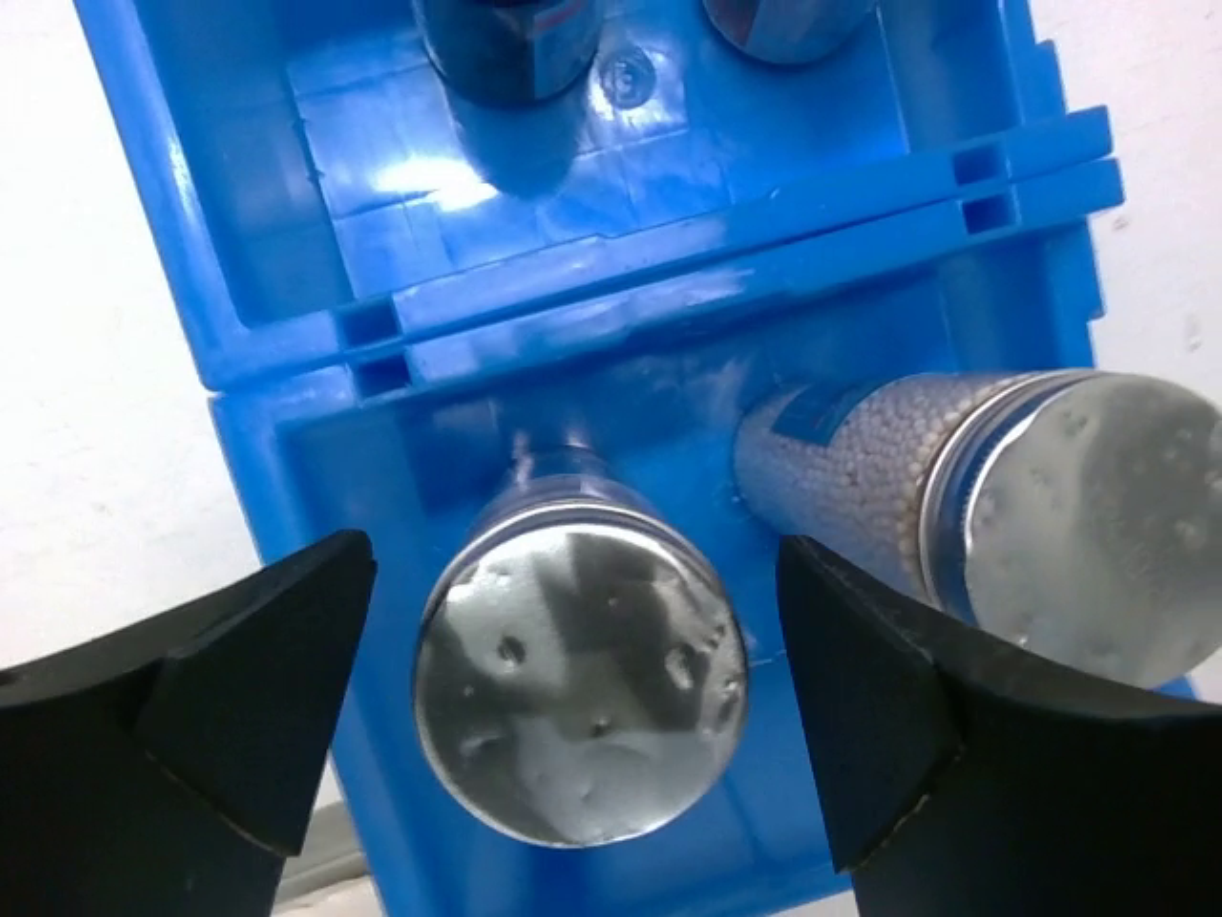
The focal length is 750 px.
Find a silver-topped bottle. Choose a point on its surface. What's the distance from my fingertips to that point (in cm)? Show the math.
Where the fingertips would meet: pixel (569, 550), depth ≈ 14.9 cm
Silver-topped bottle: pixel (583, 660), depth ≈ 11.2 cm
Forward = object depth - fingertip depth = 11.2 - 14.9 = -3.7 cm
Right of the fingertips ≈ 0.3 cm
Down from the fingertips ≈ 1.2 cm
Total distance = sqrt(forward^2 + right^2 + down^2) = sqrt((-3.7)^2 + 0.3^2 + 1.2^2) = 3.9 cm
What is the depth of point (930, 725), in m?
0.079
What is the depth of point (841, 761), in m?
0.109
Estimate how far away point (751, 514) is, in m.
0.278
